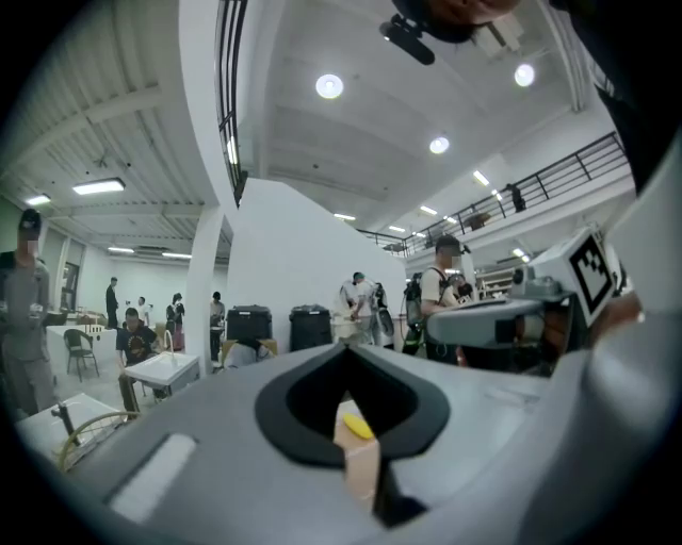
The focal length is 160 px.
distance camera the spot at column 256, row 356
Answer in a sentence. The camera is 124cm from the spot at column 256, row 356.
I want to know how far the spot at column 195, row 237 is from the camera. Tell me briefly. 152cm or so.
Which is closer to the camera if you compare the spot at column 205, row 186 and the spot at column 321, row 219? Reply in plain English. The spot at column 205, row 186, by the look of it.
